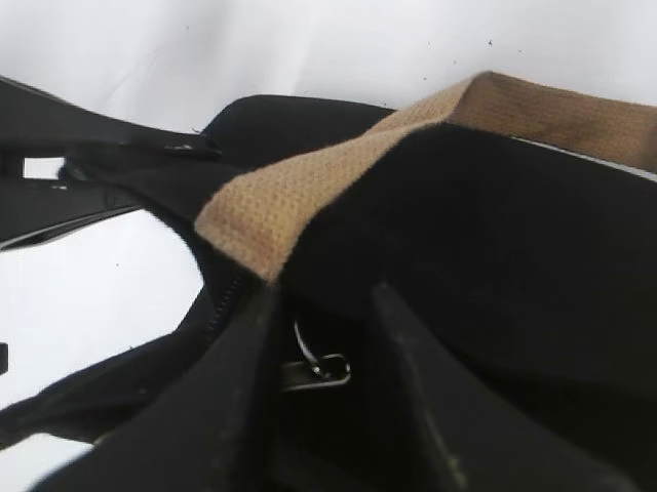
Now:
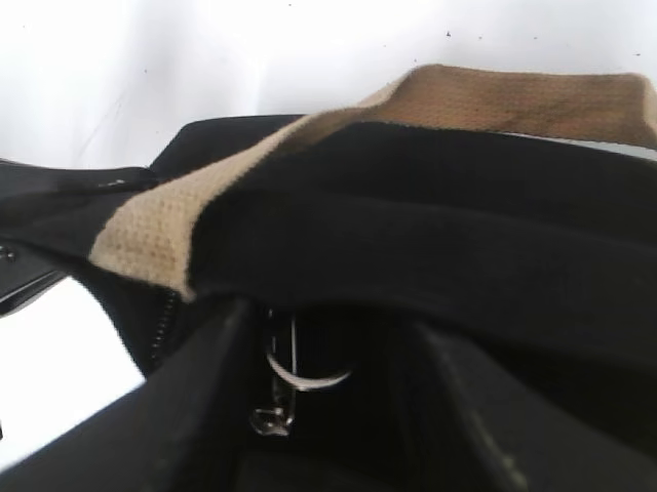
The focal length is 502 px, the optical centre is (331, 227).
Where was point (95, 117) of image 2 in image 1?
[129, 64]
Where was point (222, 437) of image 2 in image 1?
on the gripper
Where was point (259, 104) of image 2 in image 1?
[298, 80]
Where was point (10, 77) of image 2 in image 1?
[44, 7]
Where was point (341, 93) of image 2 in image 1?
[384, 85]
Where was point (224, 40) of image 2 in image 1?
[275, 11]
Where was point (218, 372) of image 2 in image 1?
on the gripper
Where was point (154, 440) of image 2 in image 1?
on the gripper
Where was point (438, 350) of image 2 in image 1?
on the gripper
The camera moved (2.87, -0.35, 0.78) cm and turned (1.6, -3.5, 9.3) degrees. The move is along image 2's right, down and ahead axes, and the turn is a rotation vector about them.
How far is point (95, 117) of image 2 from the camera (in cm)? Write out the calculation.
In image 1: (129, 64)
Lens distortion: small
With the camera's turn undone = (129, 64) rotated by (-1.6, 3.5, -9.3) degrees = (143, 114)
Shift in x = 143 - 95 = 48 px
Pixels from centre = 143 - 331 = -188 px
Depth = (focal length * move right - pixels from centre * move ahead) / shift = (502 * 2.87 - (-188) * 0.78) / 48 = (1440.74 - (-146.64)) / 48 = 1587.38 / 48 = 33.1 cm
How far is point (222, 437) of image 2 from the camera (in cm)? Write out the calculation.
In image 1: it moves with the camera, so can't triangulate
Depth by eye ≈ 8.9 cm
